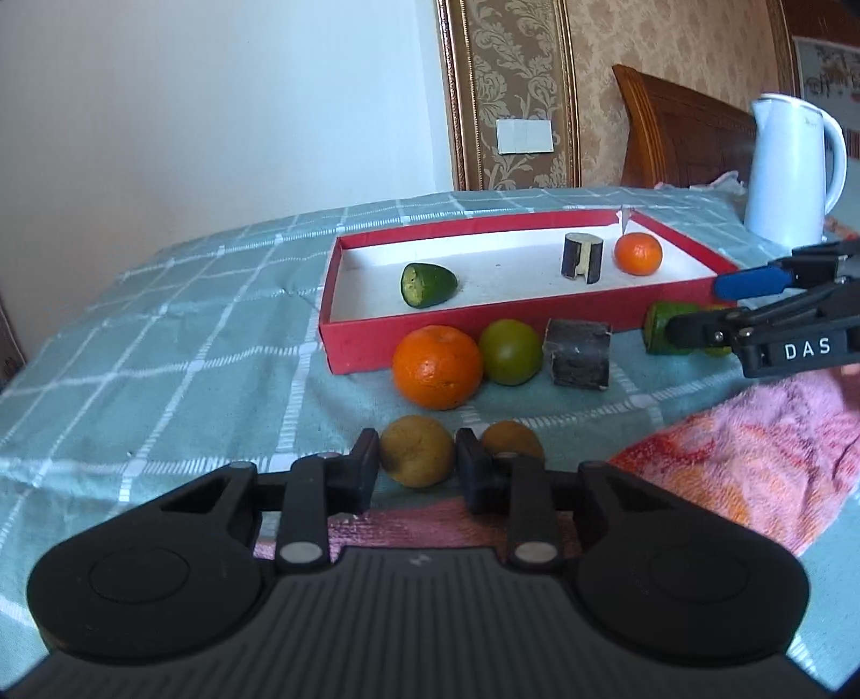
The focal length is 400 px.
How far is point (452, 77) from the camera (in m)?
0.75
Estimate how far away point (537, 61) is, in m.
0.81
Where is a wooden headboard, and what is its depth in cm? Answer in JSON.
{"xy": [683, 134], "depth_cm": 102.9}
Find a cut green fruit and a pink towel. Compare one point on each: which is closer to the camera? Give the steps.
Cut green fruit: at (427, 284), depth ≈ 27.2 cm
Pink towel: at (753, 446), depth ≈ 12.0 cm
Comparison: 12.0 < 27.2
Closer to the camera: pink towel
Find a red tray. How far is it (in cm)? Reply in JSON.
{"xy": [367, 346], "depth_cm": 22.0}
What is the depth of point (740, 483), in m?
0.10
